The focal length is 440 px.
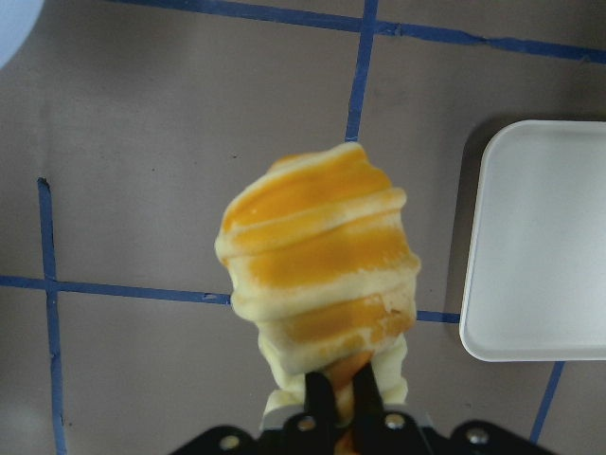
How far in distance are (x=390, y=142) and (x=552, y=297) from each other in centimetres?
20.8

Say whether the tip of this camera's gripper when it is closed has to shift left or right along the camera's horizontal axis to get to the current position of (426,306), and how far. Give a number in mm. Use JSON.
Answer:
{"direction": "right", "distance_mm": 99}

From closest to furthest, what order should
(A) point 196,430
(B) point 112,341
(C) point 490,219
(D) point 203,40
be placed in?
(D) point 203,40 < (C) point 490,219 < (B) point 112,341 < (A) point 196,430

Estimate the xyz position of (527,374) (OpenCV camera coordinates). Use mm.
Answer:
(219, 143, 428)

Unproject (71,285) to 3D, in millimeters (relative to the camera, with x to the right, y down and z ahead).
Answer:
(-201, 49, 379)

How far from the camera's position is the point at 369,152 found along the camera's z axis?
0.355 metres

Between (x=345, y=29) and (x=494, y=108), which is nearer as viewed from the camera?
(x=345, y=29)

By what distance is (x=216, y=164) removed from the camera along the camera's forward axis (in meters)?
0.353

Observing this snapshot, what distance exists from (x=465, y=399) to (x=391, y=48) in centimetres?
33.5

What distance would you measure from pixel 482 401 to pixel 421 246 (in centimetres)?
18.1

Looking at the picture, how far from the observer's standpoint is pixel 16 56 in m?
0.323

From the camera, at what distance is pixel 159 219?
0.365m

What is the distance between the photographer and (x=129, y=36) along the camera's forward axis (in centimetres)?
32.2

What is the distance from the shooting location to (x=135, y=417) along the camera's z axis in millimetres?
424

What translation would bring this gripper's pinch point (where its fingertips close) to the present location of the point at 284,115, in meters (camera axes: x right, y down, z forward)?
(-0.028, -0.147, 0.183)

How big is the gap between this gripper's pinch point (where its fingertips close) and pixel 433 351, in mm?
283

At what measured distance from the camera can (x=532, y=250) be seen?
0.383 metres

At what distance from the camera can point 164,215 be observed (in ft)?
1.194

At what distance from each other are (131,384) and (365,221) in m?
0.356

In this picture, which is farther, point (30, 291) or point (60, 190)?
point (30, 291)

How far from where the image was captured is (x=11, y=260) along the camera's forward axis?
1.213ft

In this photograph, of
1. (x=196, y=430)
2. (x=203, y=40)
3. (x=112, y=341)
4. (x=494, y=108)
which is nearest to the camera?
(x=203, y=40)

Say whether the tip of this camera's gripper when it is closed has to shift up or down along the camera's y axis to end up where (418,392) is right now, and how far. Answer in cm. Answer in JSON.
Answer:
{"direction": "down", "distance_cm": 10.2}

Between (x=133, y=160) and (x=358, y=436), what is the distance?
29.9cm

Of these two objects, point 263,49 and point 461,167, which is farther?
point 461,167

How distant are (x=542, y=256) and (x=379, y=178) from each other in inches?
11.90

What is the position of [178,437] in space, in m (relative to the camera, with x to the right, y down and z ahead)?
(-0.124, 0.206, 0.433)
